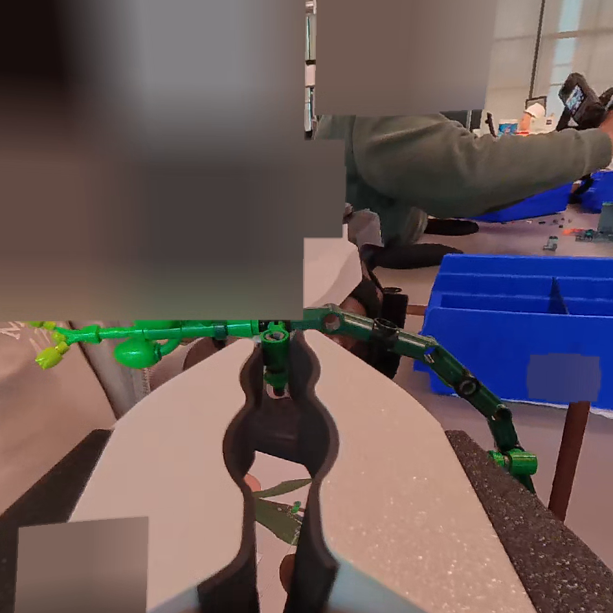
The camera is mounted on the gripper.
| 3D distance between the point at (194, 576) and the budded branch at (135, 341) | 10.1 centimeters. |
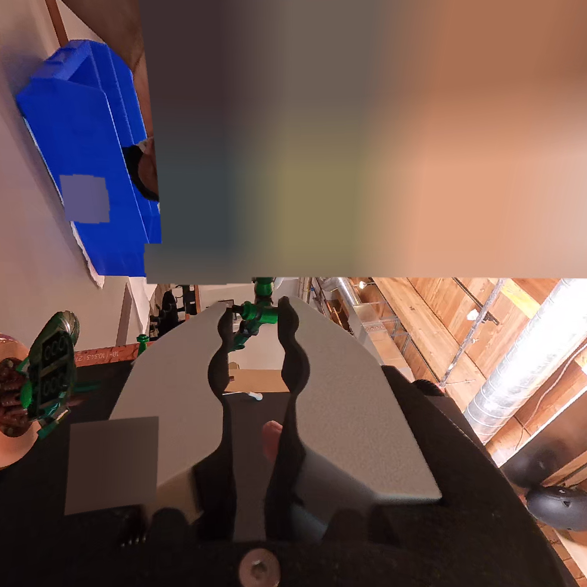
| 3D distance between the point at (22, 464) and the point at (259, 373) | 47.9 centimeters. |
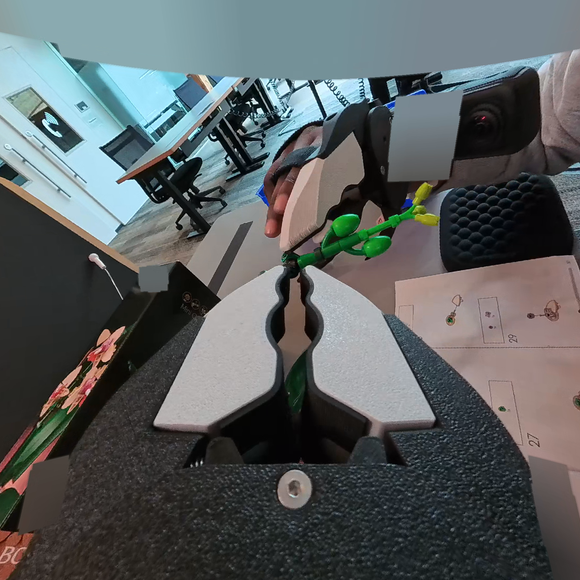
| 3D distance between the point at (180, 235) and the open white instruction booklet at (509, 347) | 323.6 centimeters. |
